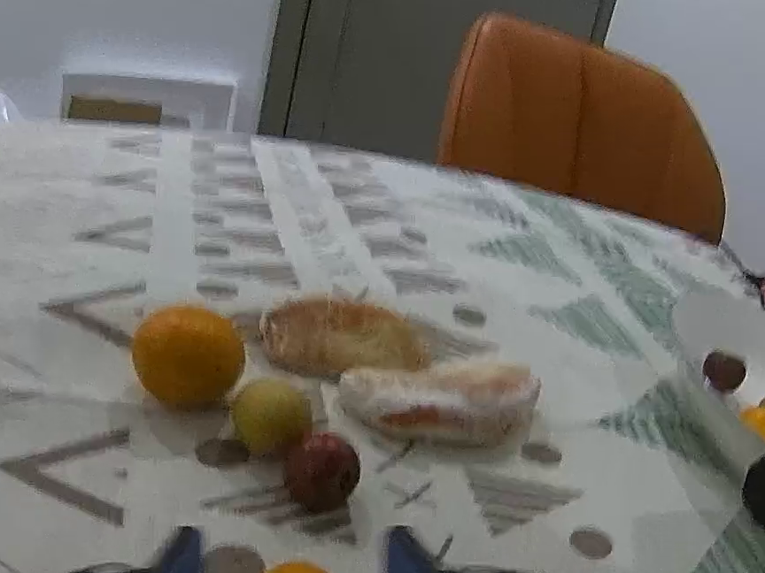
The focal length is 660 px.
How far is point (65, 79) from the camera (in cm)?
147.1
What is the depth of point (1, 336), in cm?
23.9
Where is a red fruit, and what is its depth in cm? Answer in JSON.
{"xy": [322, 472], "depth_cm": 19.6}
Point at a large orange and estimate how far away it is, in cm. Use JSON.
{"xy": [187, 357], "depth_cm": 21.5}
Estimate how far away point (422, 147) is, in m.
1.684
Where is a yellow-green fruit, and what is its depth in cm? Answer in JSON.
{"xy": [271, 415], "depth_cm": 20.7}
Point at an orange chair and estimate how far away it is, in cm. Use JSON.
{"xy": [579, 127], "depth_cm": 78.2}
